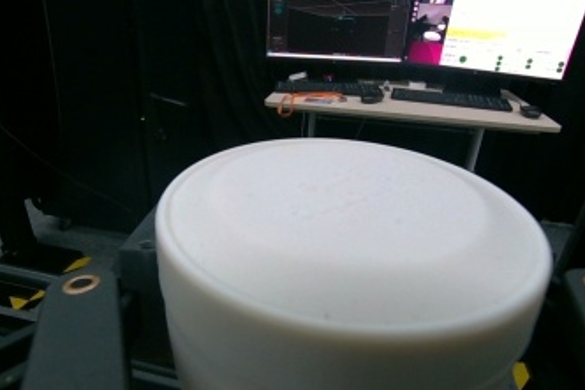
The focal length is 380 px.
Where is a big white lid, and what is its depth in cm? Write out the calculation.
Pixel: (351, 235)
Edges: (159, 265), (550, 265)
Size in the image = 550 − 159 = 391 px
Real size ≈ 6.9 cm
Depth = focal length × real size / size in the image = 380 × 6.9 / 391 = 6.7 cm
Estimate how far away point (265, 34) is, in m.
1.66
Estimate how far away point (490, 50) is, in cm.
147.7
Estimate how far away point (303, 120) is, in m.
2.08
